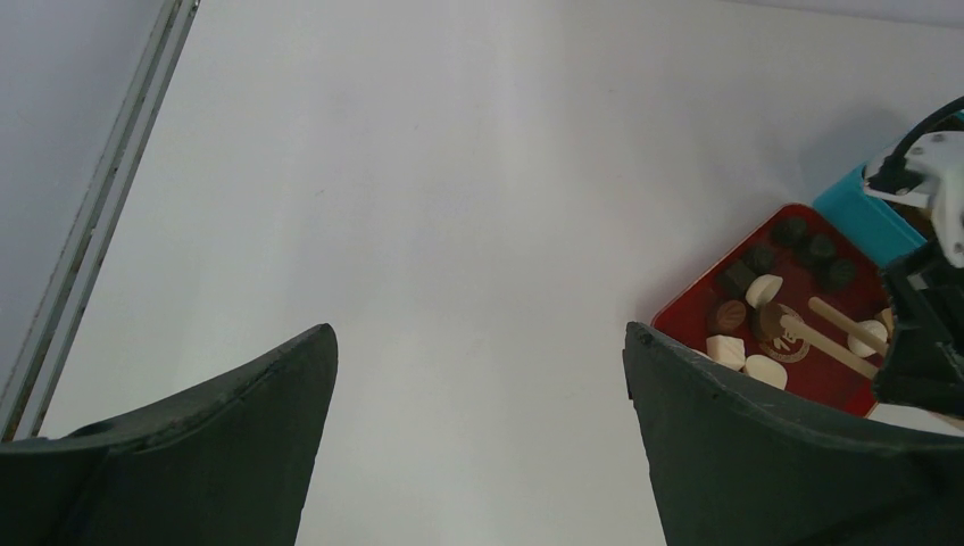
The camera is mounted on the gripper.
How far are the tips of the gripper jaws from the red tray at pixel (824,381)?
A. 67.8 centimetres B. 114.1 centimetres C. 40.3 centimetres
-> C
